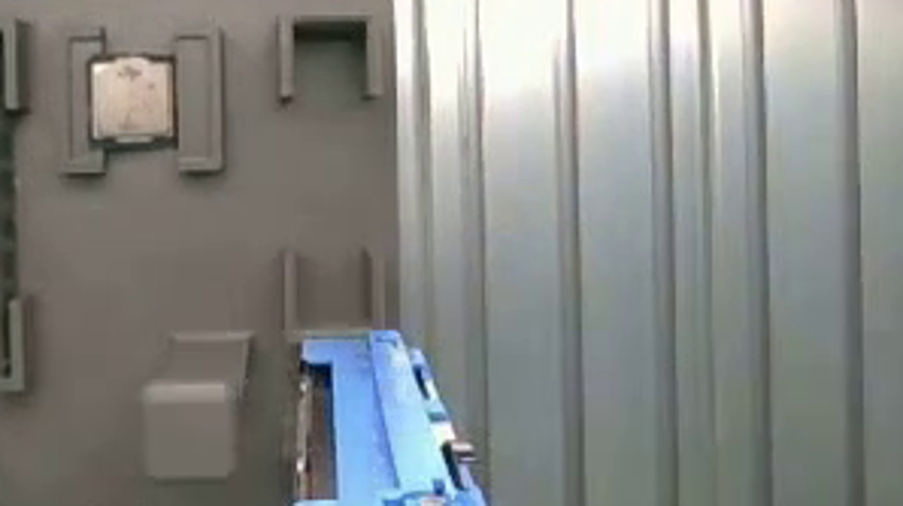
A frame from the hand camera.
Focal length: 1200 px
If the wrist turned the camera toward the small chip located at (134, 104), would it be turning left or right? Return JSON. Answer: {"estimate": "left"}
Sorting objects by depth in ascending order, with depth measured from the camera, which comes first, the small chip located at (134, 104) or the disk? Return JSON. Answer: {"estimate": "the disk"}
After a horizontal flip of the picture, which one should I tell a viewer is the rightmost, the small chip located at (134, 104) or the disk? Return JSON. Answer: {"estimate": "the small chip"}
If both were identical tools, which would look larger to this wrist camera, the small chip located at (134, 104) or the disk? Return JSON. Answer: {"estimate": "the disk"}
